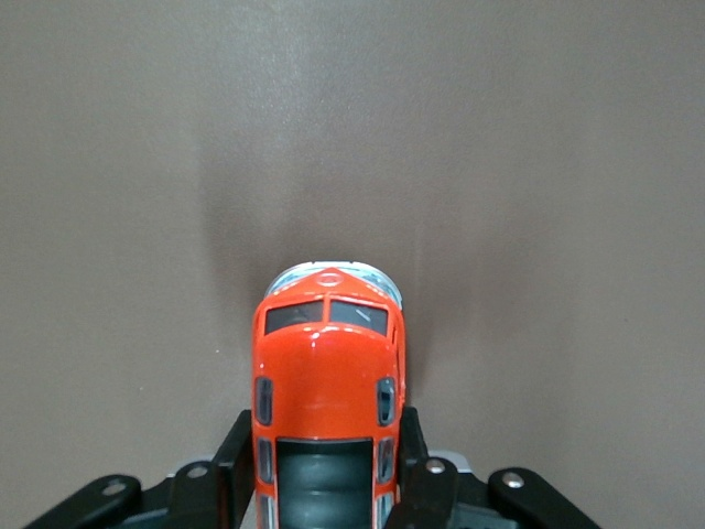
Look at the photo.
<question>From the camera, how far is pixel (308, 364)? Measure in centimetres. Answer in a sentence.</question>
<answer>In this image, the depth of pixel (308, 364) is roughly 11.6 centimetres.</answer>
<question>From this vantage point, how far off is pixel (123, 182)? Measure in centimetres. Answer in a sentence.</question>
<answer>From the viewpoint of this photo, pixel (123, 182) is 16.0 centimetres away.</answer>
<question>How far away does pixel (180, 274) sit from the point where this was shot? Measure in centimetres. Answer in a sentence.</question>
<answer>Measured from the camera, pixel (180, 274) is 16.5 centimetres away.</answer>
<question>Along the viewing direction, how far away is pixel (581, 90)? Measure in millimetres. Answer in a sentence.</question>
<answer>The range from the camera to pixel (581, 90) is 155 millimetres.</answer>
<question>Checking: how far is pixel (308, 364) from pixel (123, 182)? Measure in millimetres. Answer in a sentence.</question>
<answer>The vector from pixel (308, 364) to pixel (123, 182) has a length of 105 millimetres.</answer>
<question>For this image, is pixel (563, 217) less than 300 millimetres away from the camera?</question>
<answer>Yes.</answer>
